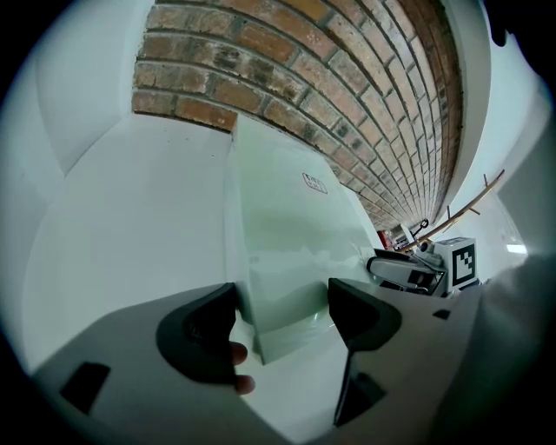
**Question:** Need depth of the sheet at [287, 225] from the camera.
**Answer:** 0.104 metres.

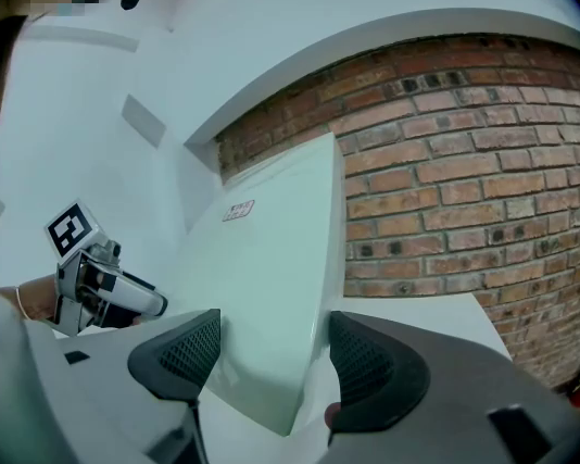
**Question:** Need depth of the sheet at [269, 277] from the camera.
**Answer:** 0.102 metres.

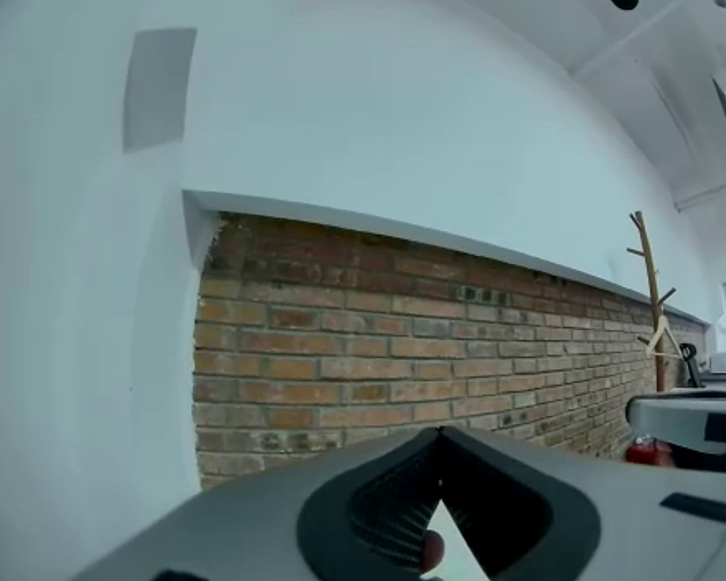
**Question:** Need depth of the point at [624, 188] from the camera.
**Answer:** 0.969 metres.

